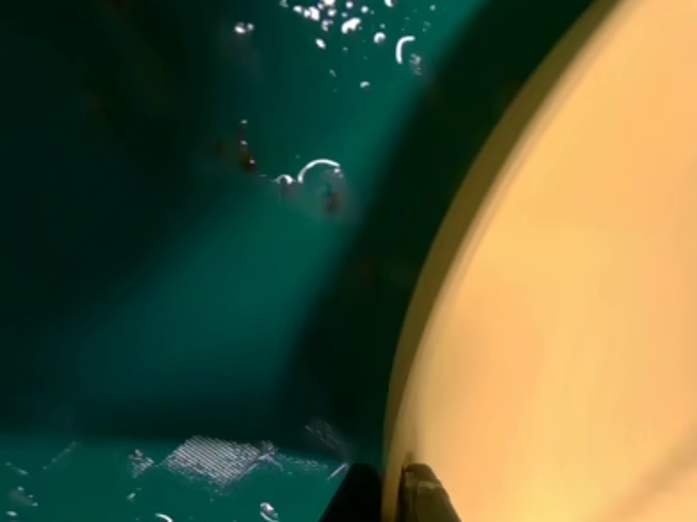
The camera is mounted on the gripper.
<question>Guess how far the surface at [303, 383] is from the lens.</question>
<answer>9.5cm.</answer>
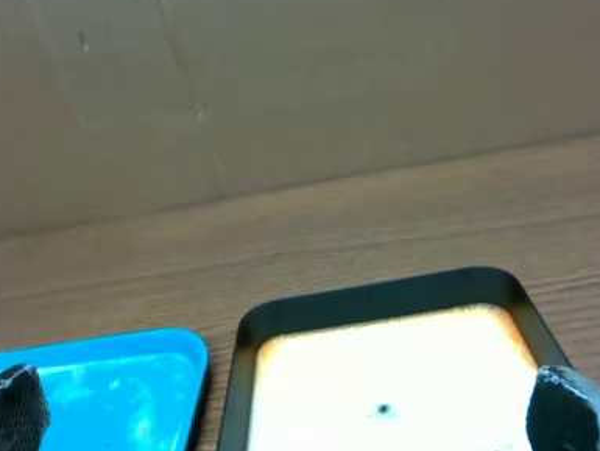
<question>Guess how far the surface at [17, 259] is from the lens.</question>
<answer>63.5cm.</answer>
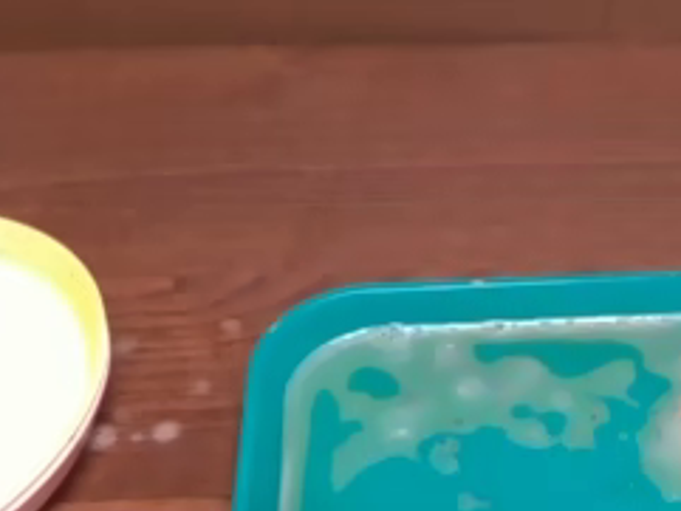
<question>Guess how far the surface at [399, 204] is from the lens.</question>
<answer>45.1cm.</answer>
